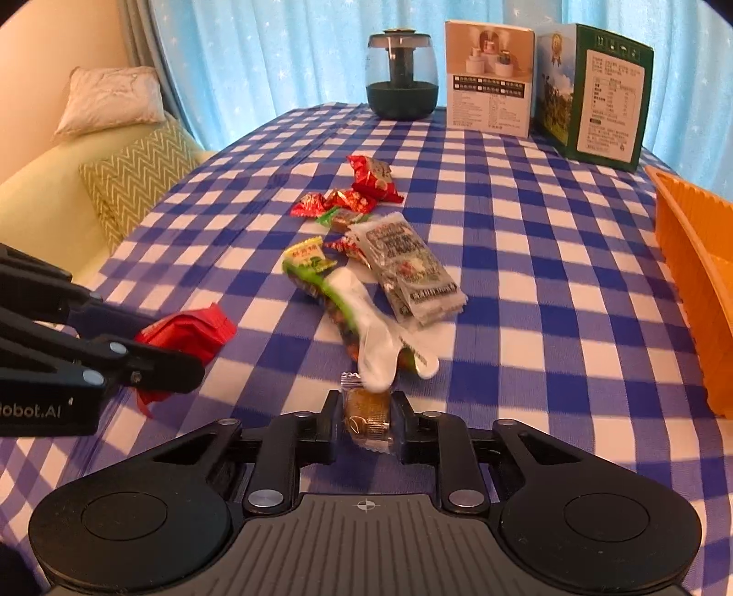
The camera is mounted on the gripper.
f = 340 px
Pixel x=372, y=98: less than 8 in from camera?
Nope.

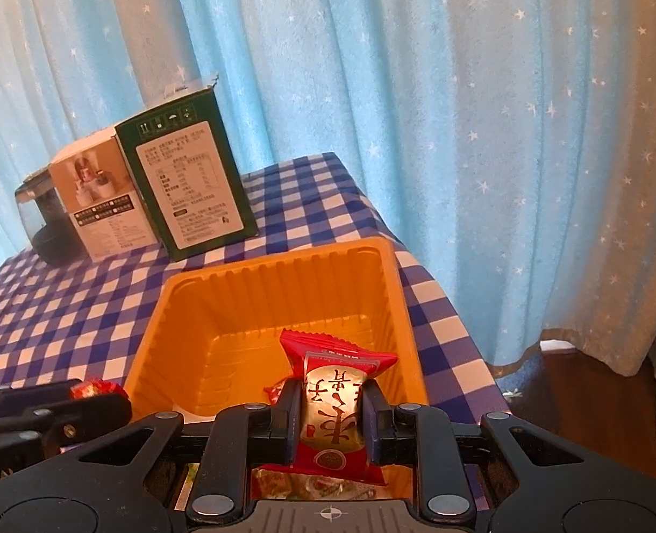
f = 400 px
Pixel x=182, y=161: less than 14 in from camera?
Nope.

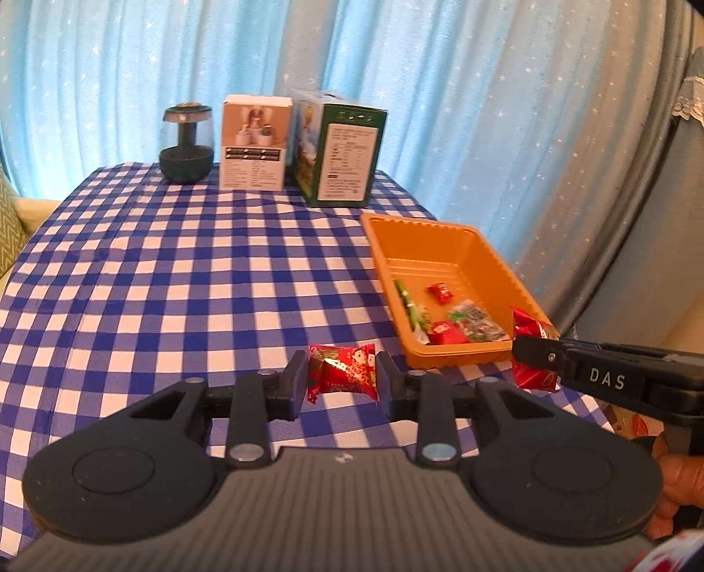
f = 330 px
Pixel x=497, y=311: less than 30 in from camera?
Yep.

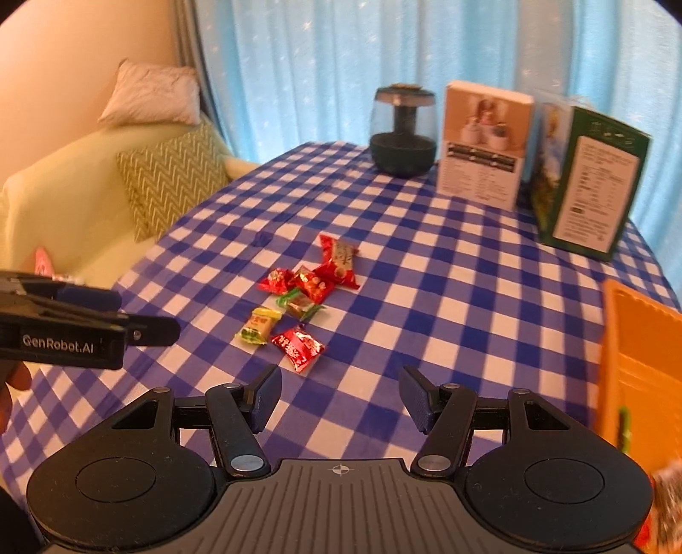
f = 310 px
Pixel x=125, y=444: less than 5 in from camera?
Yep.

